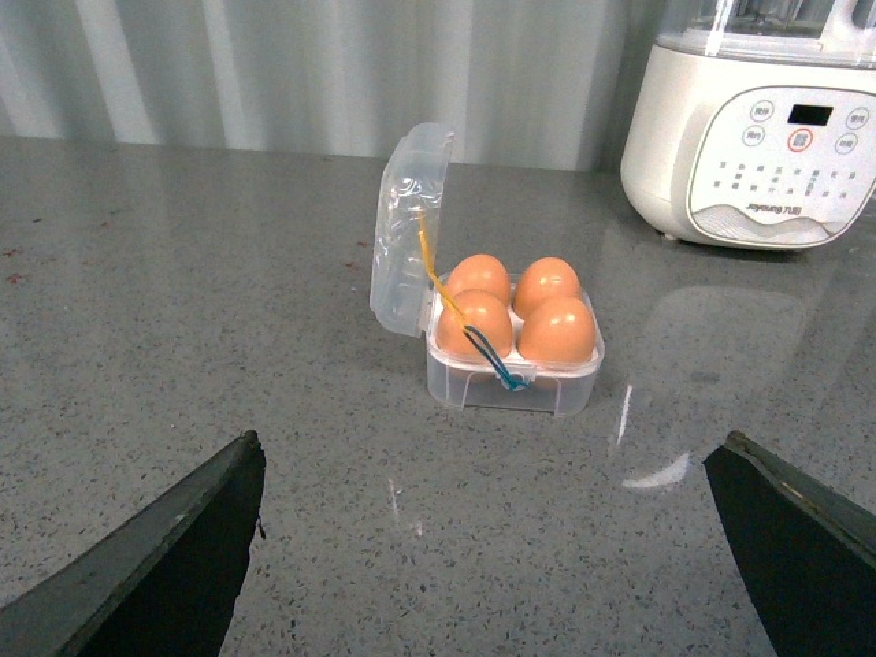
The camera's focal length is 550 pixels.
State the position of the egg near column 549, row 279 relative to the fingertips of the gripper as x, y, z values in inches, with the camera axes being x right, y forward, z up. 2.3, 9.0, 2.2
